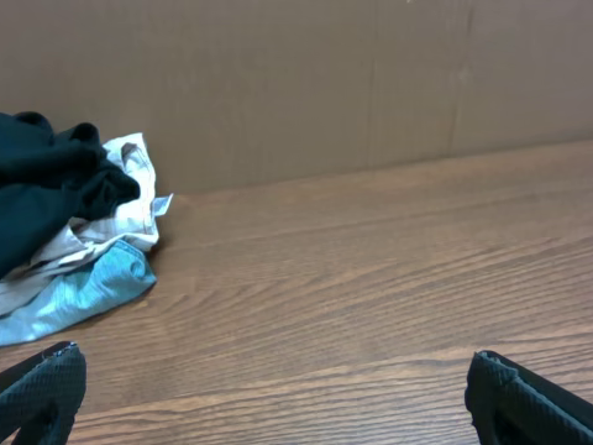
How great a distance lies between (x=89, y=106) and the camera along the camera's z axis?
0.515 m

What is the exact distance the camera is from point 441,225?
48.2 cm

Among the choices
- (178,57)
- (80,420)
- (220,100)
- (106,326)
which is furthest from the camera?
(220,100)

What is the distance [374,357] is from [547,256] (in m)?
0.230

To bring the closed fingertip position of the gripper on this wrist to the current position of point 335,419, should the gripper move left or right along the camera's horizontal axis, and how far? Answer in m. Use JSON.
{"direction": "right", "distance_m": 0.031}

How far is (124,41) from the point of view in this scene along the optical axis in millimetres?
484

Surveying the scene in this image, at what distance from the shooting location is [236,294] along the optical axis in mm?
393

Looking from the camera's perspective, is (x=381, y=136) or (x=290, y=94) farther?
(x=381, y=136)

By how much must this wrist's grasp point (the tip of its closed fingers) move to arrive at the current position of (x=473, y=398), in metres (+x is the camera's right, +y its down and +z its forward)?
(0.047, 0.007, 0.000)

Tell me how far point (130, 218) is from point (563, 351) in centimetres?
39.0

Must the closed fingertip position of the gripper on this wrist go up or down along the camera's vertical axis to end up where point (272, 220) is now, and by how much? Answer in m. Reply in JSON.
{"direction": "up", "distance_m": 0.036}

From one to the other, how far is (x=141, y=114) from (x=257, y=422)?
1.397ft

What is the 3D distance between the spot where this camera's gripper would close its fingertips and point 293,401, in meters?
0.212

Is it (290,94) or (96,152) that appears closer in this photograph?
(96,152)

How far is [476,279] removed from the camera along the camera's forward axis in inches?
15.40

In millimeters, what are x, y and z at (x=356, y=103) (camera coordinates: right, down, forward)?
(86, -172, 585)

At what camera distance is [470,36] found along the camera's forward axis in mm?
573

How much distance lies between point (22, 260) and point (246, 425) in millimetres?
223

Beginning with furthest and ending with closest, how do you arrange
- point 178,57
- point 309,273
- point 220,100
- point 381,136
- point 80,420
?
point 381,136, point 220,100, point 178,57, point 309,273, point 80,420

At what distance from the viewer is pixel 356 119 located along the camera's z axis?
598 millimetres

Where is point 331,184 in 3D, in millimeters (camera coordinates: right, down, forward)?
(52, -56, 601)

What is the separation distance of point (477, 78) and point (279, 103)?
11.86 inches

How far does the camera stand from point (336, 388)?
0.960 feet

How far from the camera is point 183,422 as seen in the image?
27.4 centimetres

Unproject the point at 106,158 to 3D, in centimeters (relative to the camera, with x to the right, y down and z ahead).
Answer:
(-21.9, -7.3, 45.4)

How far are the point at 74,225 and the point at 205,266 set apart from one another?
0.456ft

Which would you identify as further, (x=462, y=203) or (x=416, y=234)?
(x=462, y=203)
